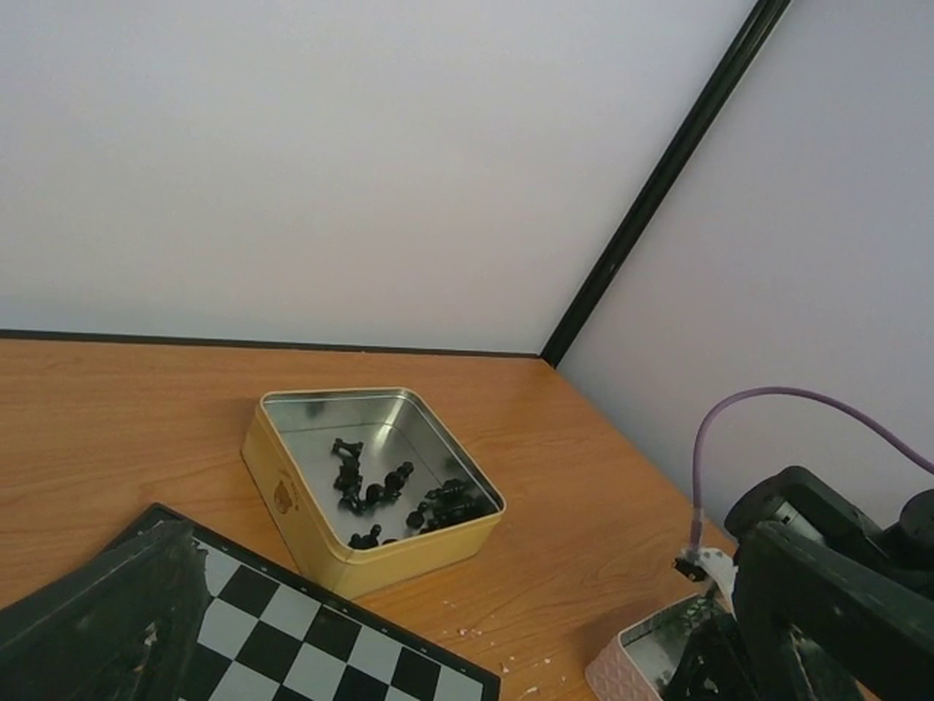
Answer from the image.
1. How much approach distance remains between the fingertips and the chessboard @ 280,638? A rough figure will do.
About 18 cm
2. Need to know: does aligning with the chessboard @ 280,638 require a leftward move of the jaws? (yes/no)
Yes
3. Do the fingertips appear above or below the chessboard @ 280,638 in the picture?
Above
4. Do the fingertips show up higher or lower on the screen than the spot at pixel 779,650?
Higher
